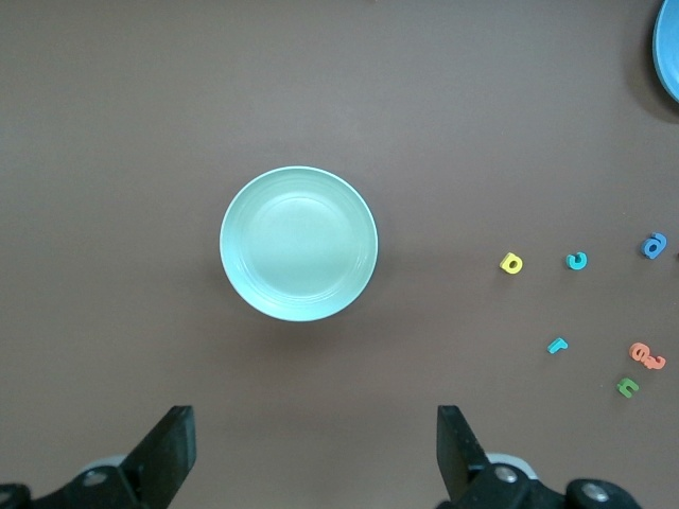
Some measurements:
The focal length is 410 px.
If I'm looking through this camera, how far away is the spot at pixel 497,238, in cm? 55.1cm
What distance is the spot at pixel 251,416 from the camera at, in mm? 581mm
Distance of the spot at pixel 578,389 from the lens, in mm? 595mm
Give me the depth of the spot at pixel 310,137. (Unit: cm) 51.8cm
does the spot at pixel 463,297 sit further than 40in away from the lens no
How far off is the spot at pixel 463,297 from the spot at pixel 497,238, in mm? 92mm
